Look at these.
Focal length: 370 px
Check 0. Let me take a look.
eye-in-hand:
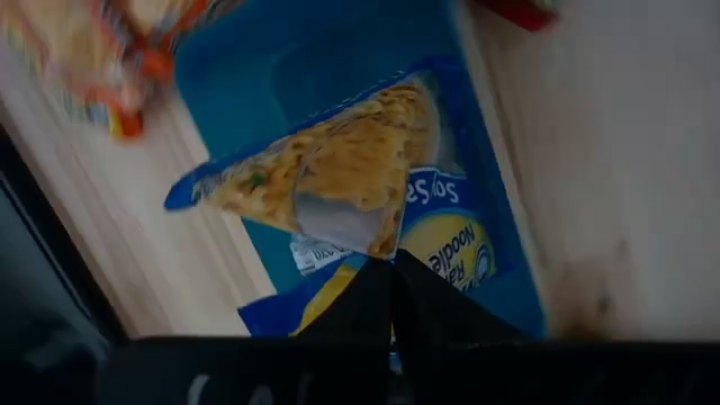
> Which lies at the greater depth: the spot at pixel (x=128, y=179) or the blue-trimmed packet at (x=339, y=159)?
I think the spot at pixel (x=128, y=179).
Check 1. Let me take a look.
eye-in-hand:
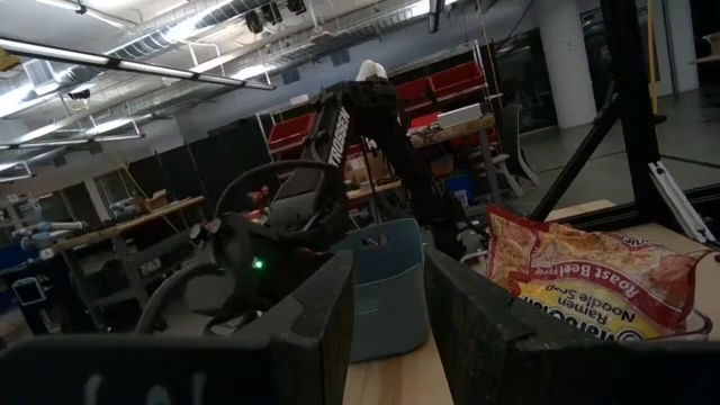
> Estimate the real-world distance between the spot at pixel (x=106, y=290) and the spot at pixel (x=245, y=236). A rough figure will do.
Roughly 414 cm.
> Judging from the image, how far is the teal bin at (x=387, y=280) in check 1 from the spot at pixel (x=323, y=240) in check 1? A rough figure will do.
Just about 15 cm.
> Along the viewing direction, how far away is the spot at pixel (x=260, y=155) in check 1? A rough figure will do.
454 cm, roughly.
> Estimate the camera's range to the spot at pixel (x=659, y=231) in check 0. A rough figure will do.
It's 19 cm away.
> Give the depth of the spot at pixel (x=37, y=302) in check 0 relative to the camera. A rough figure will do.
35 cm.
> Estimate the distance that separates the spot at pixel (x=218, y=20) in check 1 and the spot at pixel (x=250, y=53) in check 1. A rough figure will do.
I'd say 109 cm.
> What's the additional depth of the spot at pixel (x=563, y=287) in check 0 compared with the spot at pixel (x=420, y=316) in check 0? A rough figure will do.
Looks like 15 cm.
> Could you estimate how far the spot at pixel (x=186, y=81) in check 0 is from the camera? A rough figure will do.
I'd say 17 cm.
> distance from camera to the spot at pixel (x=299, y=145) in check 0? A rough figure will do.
About 11 cm from the camera.
